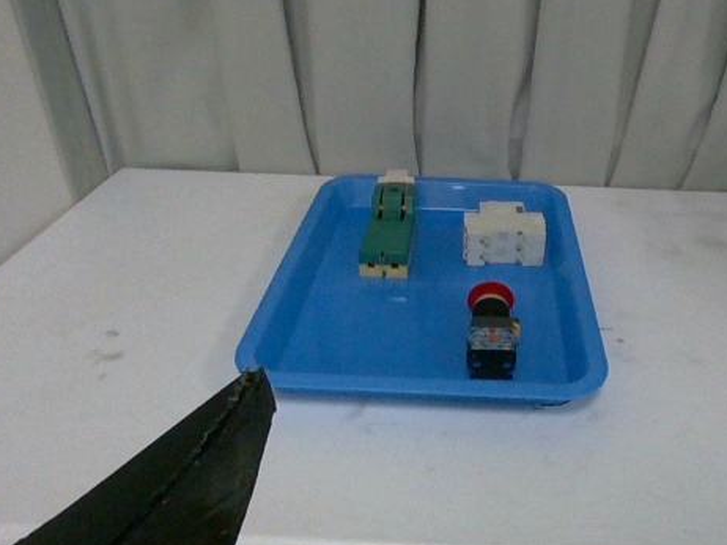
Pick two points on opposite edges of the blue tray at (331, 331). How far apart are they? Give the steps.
Actual span ≈ 25.9 cm
Edges: (272, 281), (588, 296)
Span in pixels = sqrt((588 - 272)^2 + (296 - 281)^2) = 316 px
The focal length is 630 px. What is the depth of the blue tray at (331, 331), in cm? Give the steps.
Distance = focal length * actual span / span in pixels = 630 * 25.9 / 316 = 51.6 cm
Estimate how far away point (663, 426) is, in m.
0.438
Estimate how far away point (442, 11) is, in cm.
63.1
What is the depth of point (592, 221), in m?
0.690
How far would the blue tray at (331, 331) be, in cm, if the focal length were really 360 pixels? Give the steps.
Distance = focal length * actual span / span in pixels = 360 * 25.9 / 316 = 29.5 cm
